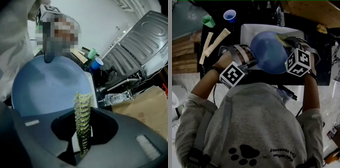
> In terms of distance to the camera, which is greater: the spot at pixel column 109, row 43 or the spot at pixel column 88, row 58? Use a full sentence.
Between the spot at pixel column 109, row 43 and the spot at pixel column 88, row 58, the one lying at greater depth is the spot at pixel column 109, row 43.
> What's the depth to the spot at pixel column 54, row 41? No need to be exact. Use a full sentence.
The camera sees the spot at pixel column 54, row 41 at a depth of 0.08 metres.
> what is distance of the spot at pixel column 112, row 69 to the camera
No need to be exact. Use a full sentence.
The spot at pixel column 112, row 69 is at a depth of 0.24 metres.
